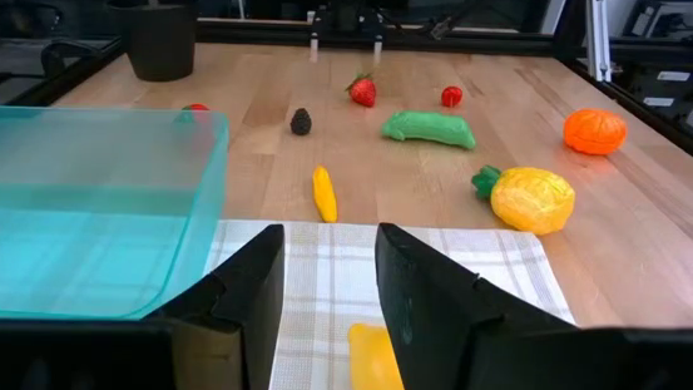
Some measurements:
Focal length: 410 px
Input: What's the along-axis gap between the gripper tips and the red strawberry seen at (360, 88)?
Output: 41 cm.
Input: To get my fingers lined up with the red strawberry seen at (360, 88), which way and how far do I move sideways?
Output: 7 cm right.
